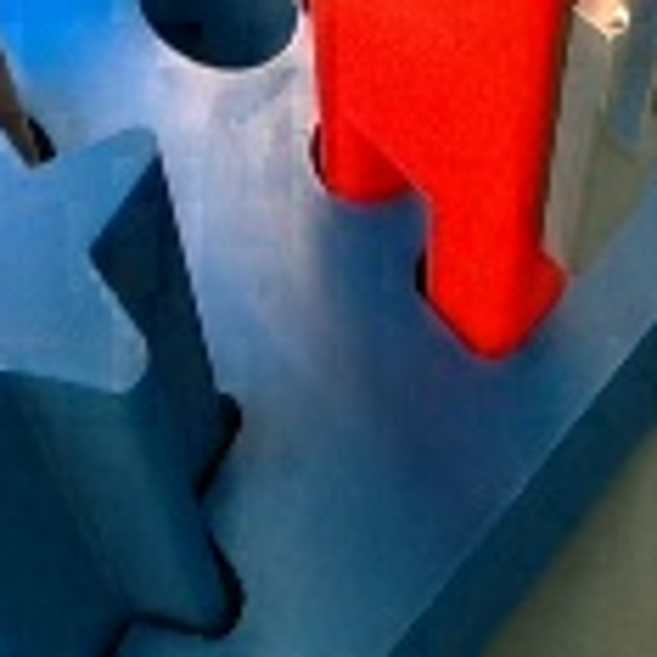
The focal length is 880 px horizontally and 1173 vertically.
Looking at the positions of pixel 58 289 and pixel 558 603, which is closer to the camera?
pixel 58 289

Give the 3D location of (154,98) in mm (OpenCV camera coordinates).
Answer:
(-36, -36, 183)

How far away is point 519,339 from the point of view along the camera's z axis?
0.149 m

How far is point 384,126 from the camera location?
14.0 centimetres

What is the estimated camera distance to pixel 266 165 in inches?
6.82

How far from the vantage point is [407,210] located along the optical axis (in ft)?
0.545

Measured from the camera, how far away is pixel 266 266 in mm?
162

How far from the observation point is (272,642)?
0.426 ft

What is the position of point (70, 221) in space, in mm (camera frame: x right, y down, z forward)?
(-31, -10, 110)

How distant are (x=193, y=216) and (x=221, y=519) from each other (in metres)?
0.049

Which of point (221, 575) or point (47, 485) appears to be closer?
point (47, 485)

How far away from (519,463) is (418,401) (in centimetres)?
1.9

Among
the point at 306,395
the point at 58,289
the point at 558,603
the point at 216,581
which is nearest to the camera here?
the point at 58,289

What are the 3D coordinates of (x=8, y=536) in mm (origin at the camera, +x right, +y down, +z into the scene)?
(-37, 18, 108)

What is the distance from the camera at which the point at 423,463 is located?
0.143 metres

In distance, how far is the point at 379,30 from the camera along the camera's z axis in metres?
0.129

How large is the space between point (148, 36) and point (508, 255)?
0.097 metres

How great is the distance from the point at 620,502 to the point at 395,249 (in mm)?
71

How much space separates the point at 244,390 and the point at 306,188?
3.6 cm

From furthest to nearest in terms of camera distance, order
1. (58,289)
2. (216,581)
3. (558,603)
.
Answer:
(558,603)
(216,581)
(58,289)

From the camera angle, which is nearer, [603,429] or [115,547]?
[115,547]

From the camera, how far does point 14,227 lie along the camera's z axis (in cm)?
10.9

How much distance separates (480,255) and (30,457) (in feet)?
0.222
